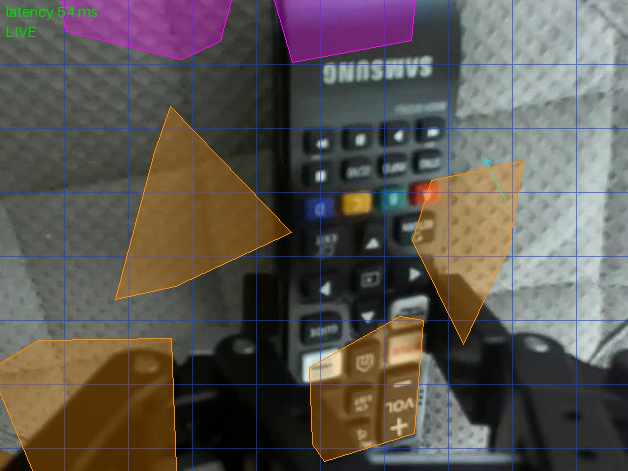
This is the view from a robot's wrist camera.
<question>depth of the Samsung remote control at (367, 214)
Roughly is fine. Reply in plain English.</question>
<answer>Its depth is about 6 inches.</answer>
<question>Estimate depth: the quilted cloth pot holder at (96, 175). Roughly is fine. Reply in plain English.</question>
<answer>It's 7 inches away.</answer>
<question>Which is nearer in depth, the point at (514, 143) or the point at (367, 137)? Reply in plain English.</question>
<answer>Should be the point at (367, 137).</answer>
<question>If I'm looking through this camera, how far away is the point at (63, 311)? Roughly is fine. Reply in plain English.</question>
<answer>7 inches from the camera.</answer>
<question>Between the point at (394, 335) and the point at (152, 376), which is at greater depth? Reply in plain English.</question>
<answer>The point at (394, 335) is the farther one.</answer>
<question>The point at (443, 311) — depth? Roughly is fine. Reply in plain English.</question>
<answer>About 6 inches.</answer>
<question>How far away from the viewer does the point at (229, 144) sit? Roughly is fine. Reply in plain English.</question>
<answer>That's 7 inches.</answer>
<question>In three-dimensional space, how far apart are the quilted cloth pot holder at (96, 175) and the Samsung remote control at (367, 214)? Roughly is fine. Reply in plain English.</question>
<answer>approx 3 inches</answer>
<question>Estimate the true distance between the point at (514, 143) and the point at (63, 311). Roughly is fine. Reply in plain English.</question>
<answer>Approximately 5 inches.</answer>
